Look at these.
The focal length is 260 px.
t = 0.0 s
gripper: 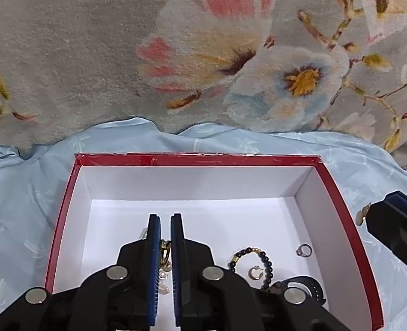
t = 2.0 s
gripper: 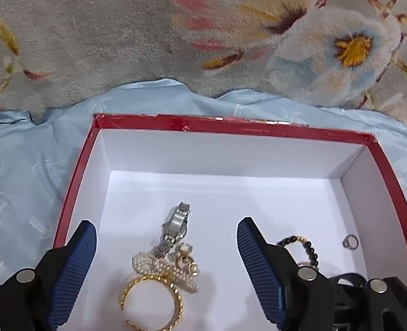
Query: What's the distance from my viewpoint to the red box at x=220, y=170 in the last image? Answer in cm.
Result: 31.5
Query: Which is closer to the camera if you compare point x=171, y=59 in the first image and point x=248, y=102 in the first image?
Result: point x=171, y=59 in the first image
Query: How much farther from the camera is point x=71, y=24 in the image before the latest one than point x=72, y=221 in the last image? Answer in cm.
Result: 6.6
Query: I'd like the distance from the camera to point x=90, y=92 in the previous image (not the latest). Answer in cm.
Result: 34.9
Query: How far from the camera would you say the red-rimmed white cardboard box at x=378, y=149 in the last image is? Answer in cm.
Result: 26.9
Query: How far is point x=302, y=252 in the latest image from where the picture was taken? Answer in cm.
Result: 27.3
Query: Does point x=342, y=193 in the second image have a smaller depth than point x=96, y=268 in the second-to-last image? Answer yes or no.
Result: no
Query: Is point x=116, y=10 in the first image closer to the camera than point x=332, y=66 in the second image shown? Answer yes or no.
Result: yes
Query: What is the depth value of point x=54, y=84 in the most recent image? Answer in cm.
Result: 32.2
